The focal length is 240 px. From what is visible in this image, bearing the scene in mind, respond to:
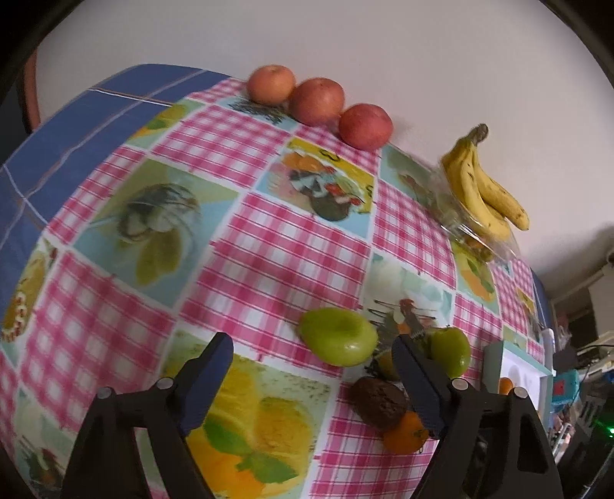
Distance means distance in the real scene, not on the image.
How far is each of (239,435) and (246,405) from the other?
22mm

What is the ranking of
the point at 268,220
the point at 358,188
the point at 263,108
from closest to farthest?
the point at 268,220 → the point at 358,188 → the point at 263,108

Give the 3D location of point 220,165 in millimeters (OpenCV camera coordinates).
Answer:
(-87, -101, 198)

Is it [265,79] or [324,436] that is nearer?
[324,436]

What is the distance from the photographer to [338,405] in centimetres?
14.9

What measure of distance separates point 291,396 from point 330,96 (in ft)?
1.099

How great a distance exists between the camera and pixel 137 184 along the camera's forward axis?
16.1cm

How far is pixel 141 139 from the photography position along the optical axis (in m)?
0.179

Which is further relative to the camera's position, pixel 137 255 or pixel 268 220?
pixel 268 220

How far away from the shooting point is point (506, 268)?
0.350 m

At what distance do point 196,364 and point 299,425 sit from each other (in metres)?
0.095

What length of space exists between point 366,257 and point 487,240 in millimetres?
201

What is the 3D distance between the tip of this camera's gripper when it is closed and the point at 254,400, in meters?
0.061

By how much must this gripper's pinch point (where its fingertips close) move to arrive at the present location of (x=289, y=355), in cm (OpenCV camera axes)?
(-1.5, 2.4, 2.4)

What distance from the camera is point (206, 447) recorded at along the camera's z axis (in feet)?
0.349

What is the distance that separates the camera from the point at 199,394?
7.1 cm

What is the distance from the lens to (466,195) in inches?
9.17

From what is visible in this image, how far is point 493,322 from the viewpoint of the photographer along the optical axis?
24.8 cm

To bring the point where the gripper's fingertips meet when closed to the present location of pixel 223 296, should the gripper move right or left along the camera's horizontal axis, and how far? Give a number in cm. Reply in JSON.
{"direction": "left", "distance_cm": 6.0}

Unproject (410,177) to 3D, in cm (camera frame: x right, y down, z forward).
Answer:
(15.5, -14.4, 32.5)

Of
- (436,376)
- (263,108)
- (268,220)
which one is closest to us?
(436,376)

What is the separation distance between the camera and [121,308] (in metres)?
0.122

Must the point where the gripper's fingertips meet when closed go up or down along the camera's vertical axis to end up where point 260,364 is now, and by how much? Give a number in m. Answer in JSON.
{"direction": "down", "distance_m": 0.027}

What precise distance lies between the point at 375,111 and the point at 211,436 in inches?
15.26

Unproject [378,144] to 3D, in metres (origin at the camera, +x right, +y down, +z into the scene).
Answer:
(0.094, -0.175, 0.285)

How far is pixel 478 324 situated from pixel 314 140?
314 mm

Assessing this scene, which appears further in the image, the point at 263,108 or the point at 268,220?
the point at 263,108
